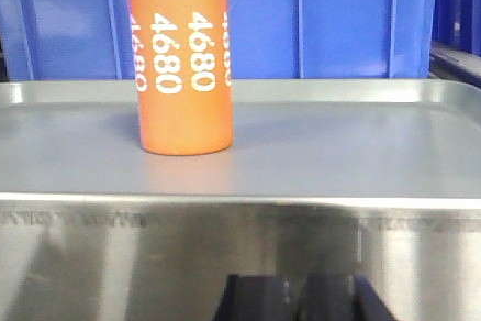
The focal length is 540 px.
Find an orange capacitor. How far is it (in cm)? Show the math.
Position in the image: (179, 65)
Edge pixels: (134, 68), (229, 64)
Size in the image = sqrt((229 - 134)^2 + (68 - 64)^2) = 95 px
Actual size: about 4.4 cm
Depth = focal length * actual size / size in the image = 540 * 4.4 / 95 = 25.0 cm
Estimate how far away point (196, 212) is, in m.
0.168
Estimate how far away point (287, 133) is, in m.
0.309
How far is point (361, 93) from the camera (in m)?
0.392
